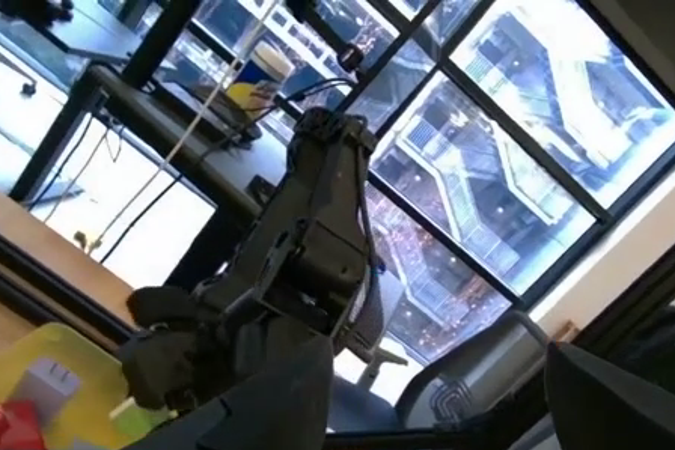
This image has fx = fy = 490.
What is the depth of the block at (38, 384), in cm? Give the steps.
Real size ≈ 4.7 cm
Edge pixels: (24, 373), (65, 405)
Size in the image = sqrt((65 - 24)^2 + (405 - 373)^2) = 52 px
Depth = focal length * real size / size in the image = 490 * 4.7 / 52 = 44.3 cm
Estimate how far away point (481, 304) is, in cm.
357.1
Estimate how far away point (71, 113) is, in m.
1.90
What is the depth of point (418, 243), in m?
3.45
